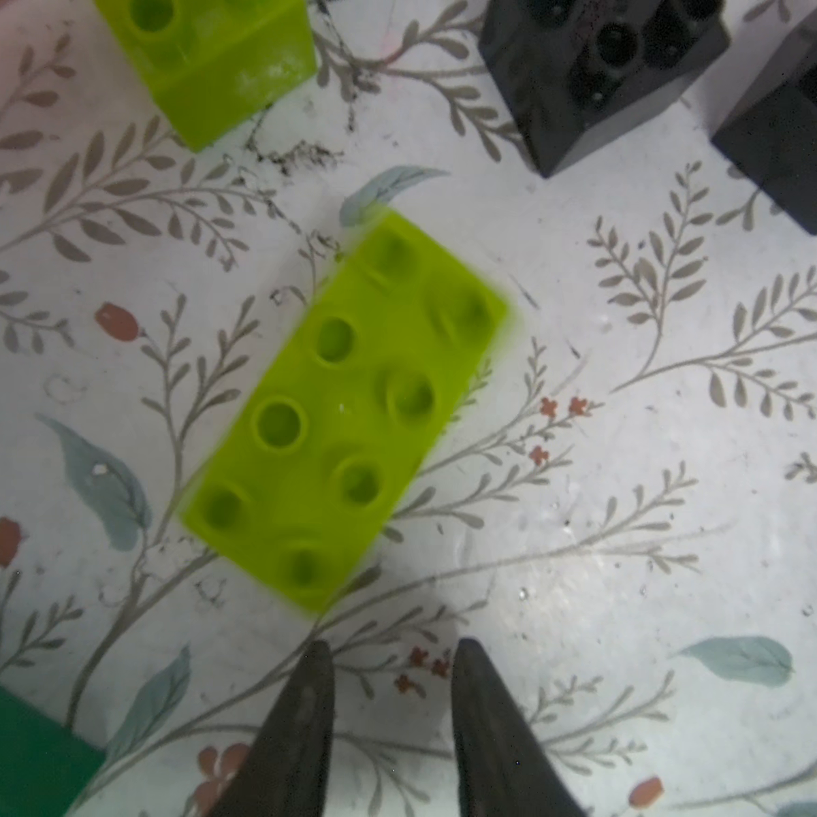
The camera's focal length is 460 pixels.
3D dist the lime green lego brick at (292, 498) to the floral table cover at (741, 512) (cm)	9.7
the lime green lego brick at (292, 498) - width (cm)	3.5
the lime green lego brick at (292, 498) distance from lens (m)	0.091
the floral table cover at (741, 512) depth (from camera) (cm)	10.1
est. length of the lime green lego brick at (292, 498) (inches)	2.8
